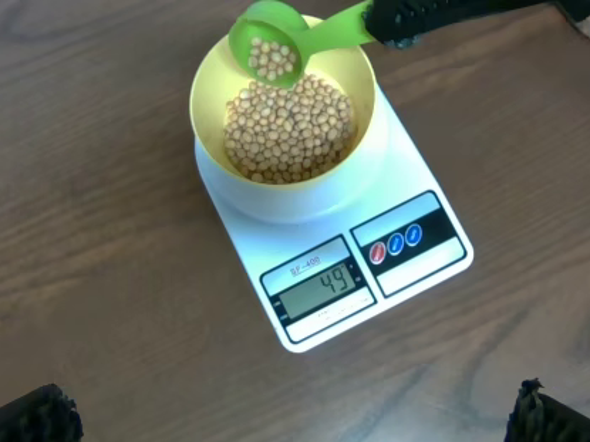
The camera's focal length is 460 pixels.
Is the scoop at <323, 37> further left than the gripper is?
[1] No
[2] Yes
[1]
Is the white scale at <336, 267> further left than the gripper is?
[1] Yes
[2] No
[2]
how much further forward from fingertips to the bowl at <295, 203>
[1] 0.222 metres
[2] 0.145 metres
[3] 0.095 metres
[1]
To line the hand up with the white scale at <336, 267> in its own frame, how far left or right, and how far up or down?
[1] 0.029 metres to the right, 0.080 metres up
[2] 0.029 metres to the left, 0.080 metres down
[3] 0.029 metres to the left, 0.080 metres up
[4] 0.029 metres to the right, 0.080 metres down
[4]
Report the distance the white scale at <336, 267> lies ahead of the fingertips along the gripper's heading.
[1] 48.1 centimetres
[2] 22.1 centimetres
[2]
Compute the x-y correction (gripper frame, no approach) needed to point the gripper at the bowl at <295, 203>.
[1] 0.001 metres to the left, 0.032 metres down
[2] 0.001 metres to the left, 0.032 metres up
[1]
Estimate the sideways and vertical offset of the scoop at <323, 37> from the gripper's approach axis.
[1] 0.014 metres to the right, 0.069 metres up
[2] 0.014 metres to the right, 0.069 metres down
[1]
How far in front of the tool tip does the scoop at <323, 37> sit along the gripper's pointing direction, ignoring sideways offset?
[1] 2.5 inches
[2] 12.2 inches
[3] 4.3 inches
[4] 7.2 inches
[4]
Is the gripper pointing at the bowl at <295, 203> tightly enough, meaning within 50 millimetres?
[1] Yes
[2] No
[1]
